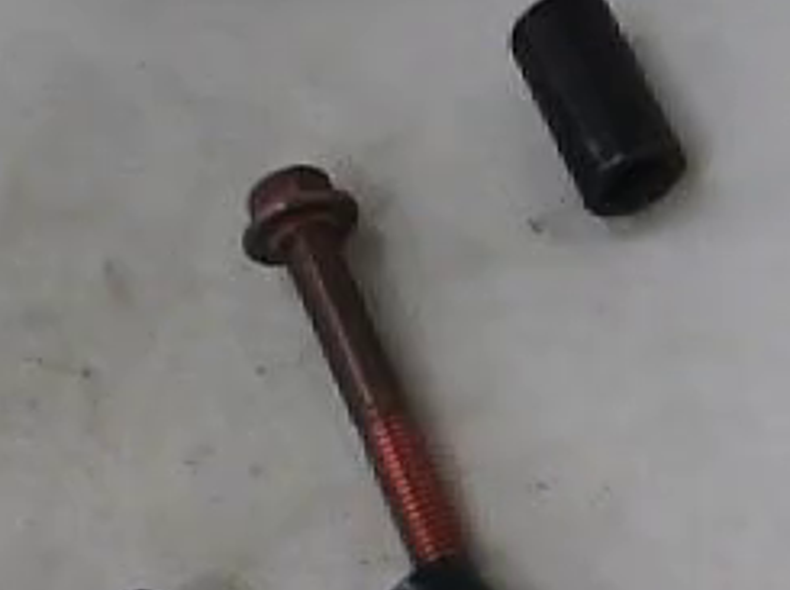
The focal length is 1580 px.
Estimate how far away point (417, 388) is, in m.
0.266
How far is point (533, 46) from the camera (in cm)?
25.9
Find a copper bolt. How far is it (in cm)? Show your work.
Location: (301, 217)
Edge pixels: (283, 173), (406, 550)
Size in pixels = sqrt((406 - 283)^2 + (550 - 173)^2) = 397 px
Physical size ≈ 6.7 cm
Distance = focal length * physical size / size in pixels = 1580 * 6.7 / 397 = 26.7 cm
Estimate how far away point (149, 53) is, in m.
0.299
